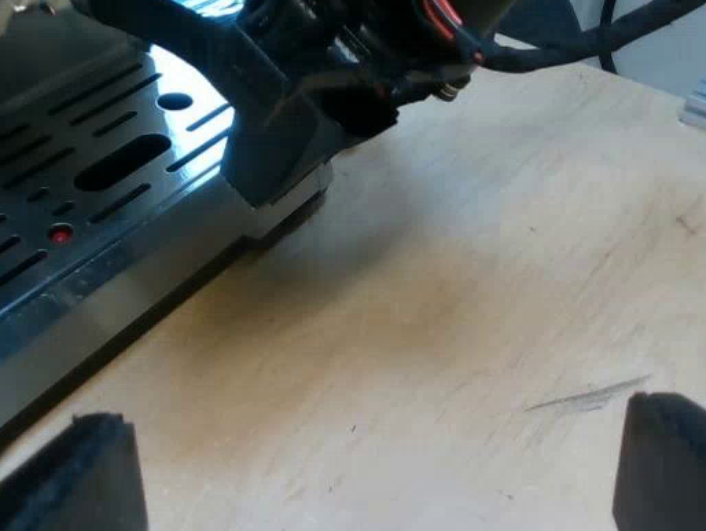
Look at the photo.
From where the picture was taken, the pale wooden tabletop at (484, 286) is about 444mm away.
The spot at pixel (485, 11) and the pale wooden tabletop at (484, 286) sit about 196mm from each other.
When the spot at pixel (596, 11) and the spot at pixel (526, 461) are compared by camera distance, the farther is the spot at pixel (596, 11).
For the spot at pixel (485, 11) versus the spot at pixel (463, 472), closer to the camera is the spot at pixel (485, 11).
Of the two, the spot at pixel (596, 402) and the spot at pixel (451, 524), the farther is the spot at pixel (596, 402).
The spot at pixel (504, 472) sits 356mm from the camera.
